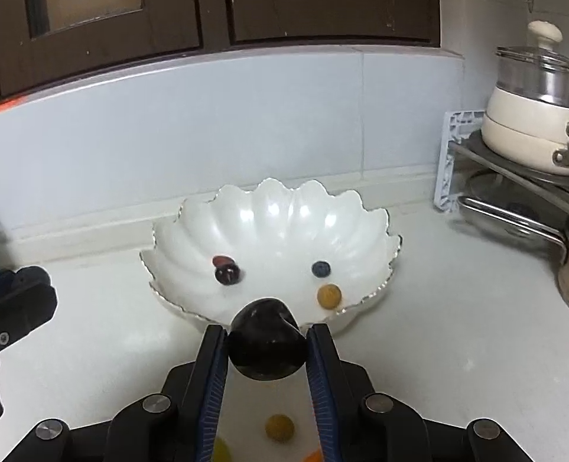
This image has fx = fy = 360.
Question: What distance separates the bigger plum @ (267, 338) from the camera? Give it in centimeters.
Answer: 11.4 centimeters

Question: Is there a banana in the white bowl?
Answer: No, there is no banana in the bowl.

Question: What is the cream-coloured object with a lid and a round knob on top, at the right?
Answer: A cooking pot

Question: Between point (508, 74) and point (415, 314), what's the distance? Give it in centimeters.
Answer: 32.9 centimeters

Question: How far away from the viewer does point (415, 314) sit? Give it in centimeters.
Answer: 37.7 centimeters

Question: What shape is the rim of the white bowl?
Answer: The rim is scalloped, like the edge of a flower.

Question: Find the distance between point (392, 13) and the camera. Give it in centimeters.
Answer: 50.5 centimeters

